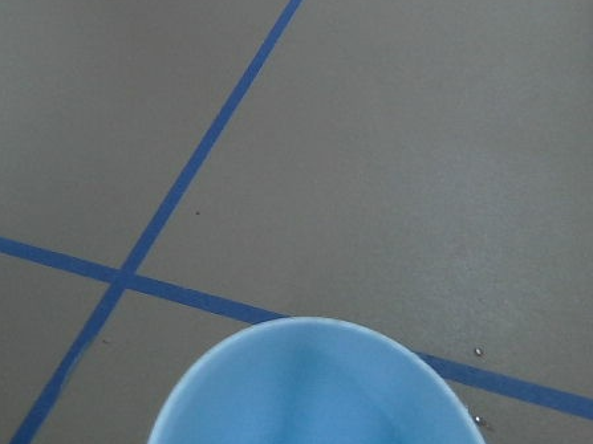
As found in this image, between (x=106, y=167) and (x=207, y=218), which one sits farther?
(x=106, y=167)

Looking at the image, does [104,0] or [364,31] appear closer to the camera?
[364,31]

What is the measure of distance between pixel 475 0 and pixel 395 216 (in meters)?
0.233

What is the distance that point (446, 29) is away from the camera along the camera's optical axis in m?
0.469

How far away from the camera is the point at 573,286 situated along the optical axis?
1.061 ft

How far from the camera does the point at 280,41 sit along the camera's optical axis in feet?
1.549

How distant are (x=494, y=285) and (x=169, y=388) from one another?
0.570 feet

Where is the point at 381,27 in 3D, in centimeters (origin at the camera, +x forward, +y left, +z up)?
(47.7, -6.5, 15.1)

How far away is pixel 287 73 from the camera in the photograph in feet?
1.465

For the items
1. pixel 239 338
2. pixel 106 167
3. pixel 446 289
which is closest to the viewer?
pixel 239 338

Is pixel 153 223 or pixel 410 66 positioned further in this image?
pixel 410 66

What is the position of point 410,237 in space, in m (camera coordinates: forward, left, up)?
(0.348, -0.064, -0.009)

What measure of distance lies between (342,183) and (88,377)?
18.3cm

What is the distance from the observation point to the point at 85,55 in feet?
1.562

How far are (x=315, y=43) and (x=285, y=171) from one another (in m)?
0.136

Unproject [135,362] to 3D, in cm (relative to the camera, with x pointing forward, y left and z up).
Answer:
(30.6, 8.1, -7.1)

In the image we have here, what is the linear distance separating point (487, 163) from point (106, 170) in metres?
0.240

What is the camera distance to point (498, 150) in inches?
15.23

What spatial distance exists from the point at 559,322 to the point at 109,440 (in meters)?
0.224

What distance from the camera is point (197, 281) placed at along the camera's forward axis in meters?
0.335

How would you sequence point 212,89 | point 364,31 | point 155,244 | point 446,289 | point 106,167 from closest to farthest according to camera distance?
point 446,289 → point 155,244 → point 106,167 → point 212,89 → point 364,31

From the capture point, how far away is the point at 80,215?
0.370 meters

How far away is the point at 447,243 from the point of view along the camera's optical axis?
1.129ft
